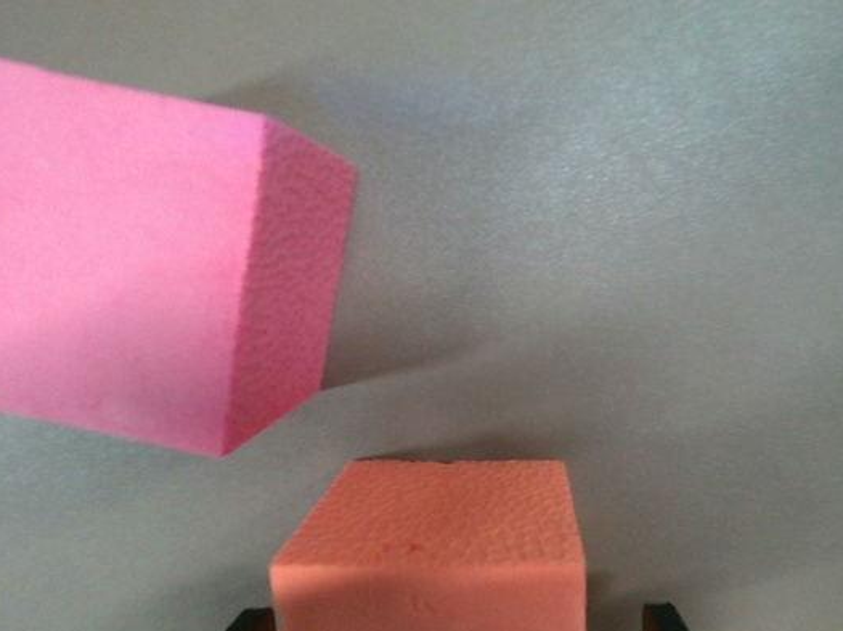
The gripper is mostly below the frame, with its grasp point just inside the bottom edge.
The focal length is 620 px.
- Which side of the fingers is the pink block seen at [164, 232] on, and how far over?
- 1.8 inches to the left
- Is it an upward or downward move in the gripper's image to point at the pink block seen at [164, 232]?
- up
